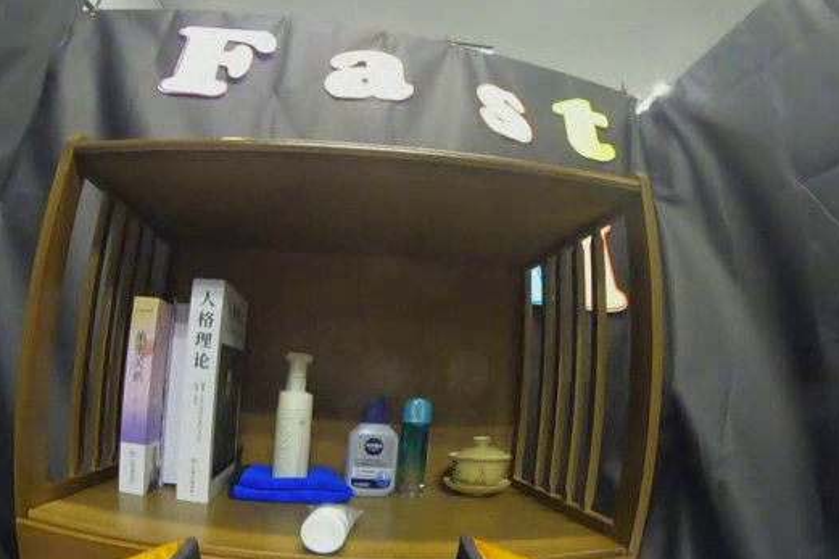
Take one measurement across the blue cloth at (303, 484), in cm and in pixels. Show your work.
Physical size ≈ 12.8 cm
Endpoints: (236, 481), (350, 487)
Size in pixels = sqrt((350 - 236)^2 + (487 - 481)^2) = 114 px
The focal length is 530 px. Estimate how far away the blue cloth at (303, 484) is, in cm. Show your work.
Depth = focal length * physical size / size in pixels = 530 * 12.8 / 114 = 59.5 cm
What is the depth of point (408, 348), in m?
0.760
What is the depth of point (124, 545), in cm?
36.5
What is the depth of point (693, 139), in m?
1.228
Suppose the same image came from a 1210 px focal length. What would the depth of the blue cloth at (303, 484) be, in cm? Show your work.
Depth = focal length * physical size / size in pixels = 1210 * 12.8 / 114 = 135.9 cm
